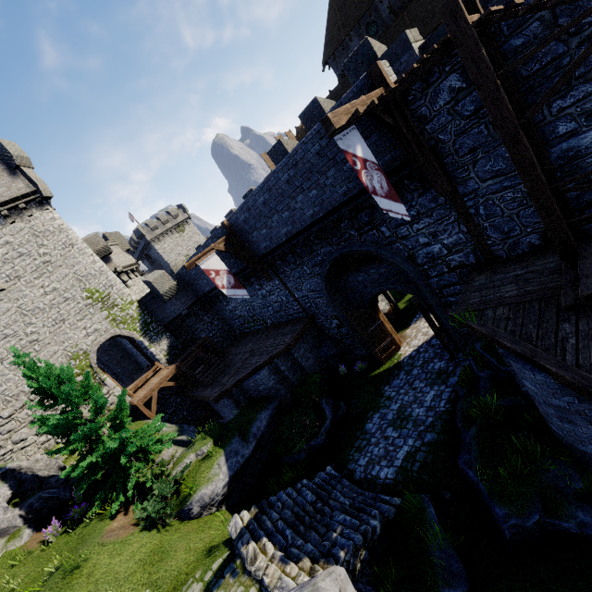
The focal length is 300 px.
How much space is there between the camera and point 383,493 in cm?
935

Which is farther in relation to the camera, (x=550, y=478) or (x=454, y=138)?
(x=454, y=138)

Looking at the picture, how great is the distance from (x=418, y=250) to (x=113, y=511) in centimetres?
1528

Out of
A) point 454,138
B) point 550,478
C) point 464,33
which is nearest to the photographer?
point 464,33

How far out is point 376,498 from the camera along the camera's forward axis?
9.20 m

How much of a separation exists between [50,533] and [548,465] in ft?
54.7

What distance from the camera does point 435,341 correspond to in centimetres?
1479

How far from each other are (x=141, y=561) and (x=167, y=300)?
1570 centimetres

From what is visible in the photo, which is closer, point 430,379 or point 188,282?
point 430,379

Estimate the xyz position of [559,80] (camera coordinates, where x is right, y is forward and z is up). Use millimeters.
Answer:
(4852, 5457, 3965)

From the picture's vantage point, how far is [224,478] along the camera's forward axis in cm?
1173

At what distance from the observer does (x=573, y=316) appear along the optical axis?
20.6ft

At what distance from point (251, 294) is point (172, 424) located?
9884 millimetres

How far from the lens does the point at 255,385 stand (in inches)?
620

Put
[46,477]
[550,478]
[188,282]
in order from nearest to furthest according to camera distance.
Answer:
[550,478]
[46,477]
[188,282]

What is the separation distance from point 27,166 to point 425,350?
27.0m

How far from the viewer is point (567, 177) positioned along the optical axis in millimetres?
7535

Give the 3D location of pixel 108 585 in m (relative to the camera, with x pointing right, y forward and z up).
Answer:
(-5.55, 8.77, -8.57)

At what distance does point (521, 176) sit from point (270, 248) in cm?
1041

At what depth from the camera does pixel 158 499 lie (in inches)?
419

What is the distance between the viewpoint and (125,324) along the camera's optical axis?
20969 mm

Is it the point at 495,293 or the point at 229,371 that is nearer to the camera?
the point at 495,293

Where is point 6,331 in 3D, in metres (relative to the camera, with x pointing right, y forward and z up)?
(-16.91, 17.27, -2.08)
